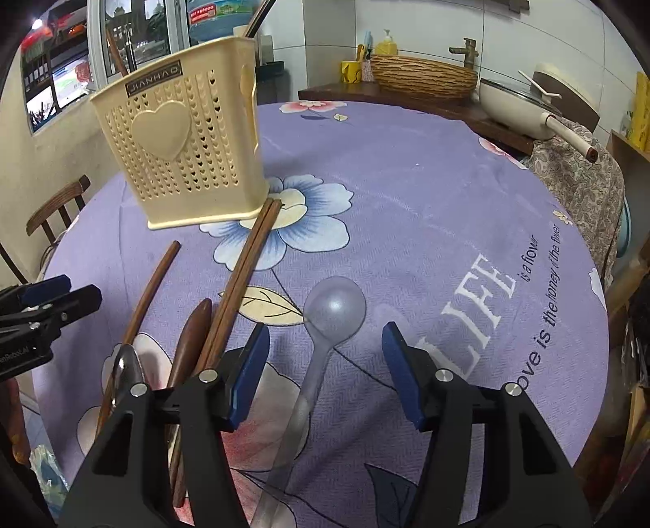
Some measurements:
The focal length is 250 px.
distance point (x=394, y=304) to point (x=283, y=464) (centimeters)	11.0
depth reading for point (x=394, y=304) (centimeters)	14.4
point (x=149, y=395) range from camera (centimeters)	5.8
